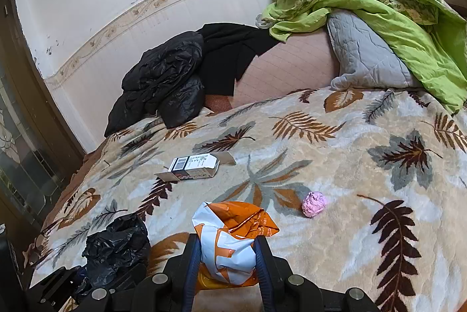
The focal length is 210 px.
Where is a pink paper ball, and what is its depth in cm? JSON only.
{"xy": [315, 204], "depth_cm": 22.0}
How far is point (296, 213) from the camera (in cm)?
24.0
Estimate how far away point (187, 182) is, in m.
0.374
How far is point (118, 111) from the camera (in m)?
0.734
